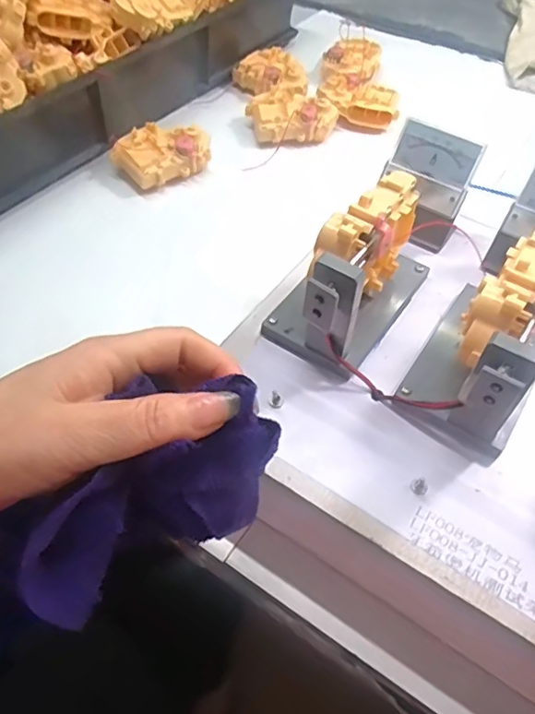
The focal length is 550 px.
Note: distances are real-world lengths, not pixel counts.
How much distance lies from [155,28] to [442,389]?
1.623ft

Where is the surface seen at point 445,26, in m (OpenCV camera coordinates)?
(0.270, -0.504, 0.838)

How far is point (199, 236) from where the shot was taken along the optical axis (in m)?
0.64

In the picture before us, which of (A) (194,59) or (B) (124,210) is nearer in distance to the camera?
(B) (124,210)

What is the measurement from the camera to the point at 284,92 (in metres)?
0.64

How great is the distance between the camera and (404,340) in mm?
373

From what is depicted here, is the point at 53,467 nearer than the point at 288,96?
Yes

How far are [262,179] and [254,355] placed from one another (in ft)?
1.09

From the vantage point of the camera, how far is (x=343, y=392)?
34.7 centimetres

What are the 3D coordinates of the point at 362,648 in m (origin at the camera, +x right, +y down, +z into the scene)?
(0.056, 0.172, 0.325)

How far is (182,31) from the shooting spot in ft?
2.00

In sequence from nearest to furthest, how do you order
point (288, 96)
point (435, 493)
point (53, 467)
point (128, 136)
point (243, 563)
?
point (53, 467) < point (435, 493) < point (243, 563) < point (128, 136) < point (288, 96)

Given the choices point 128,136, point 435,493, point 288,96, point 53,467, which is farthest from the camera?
point 288,96

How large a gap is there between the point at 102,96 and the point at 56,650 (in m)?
0.52

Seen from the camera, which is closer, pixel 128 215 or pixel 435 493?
pixel 435 493

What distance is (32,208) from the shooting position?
545 mm

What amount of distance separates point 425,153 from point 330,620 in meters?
0.33

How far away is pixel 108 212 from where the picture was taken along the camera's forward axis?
574 millimetres

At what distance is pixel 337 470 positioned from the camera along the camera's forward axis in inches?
12.21

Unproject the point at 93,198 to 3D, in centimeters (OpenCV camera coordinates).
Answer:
(-17.8, -16.2, 56.3)

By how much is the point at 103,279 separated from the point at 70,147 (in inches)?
5.53

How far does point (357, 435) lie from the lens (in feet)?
1.07

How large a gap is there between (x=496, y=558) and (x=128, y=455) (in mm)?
198
